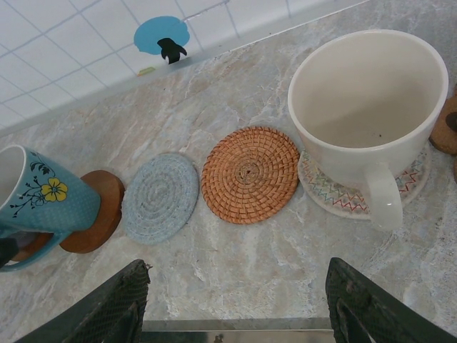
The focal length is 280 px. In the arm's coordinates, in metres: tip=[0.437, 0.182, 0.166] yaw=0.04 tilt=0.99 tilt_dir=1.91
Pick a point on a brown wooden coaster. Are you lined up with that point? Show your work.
Brown wooden coaster: pixel (109, 208)
Where the gripper would land, going straight down: (316, 296)
Error right in the image ≈ -0.230 m
Error up in the image ≈ 0.102 m
Image right, in the arm's axes = (cos(yaw), sin(yaw)) = (cos(0.04), sin(0.04)) = (0.999, 0.040)
Image up, in the arm's axes = (-sin(yaw), cos(yaw)) = (-0.040, 0.999)
Move = error right × image right + error up × image up = -0.230 × (0.999, 0.040) + 0.102 × (-0.040, 0.999) = (-0.234, 0.093) m
New position = tip + move = (0.437, 0.182) + (-0.234, 0.093) = (0.203, 0.275) m
Distance to move = √((-0.234)² + 0.093²) = 0.252 m
Lined up (within 0.02 m)? 0.252 ≥ 0.02, so no
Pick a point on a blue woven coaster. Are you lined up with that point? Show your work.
Blue woven coaster: pixel (160, 199)
Where the gripper would land, going straight down: (316, 296)
Error right in the image ≈ -0.159 m
Error up in the image ≈ 0.104 m
Image right, in the arm's axes = (cos(yaw), sin(yaw)) = (cos(0.04), sin(0.04)) = (0.999, 0.040)
Image up, in the arm's axes = (-sin(yaw), cos(yaw)) = (-0.040, 0.999)
Move = error right × image right + error up × image up = -0.159 × (0.999, 0.040) + 0.104 × (-0.040, 0.999) = (-0.163, 0.098) m
New position = tip + move = (0.437, 0.182) + (-0.163, 0.098) = (0.274, 0.280) m
Distance to move = √((-0.163)² + 0.098²) = 0.190 m
Lined up (within 0.02 m)? 0.190 ≥ 0.02, so no
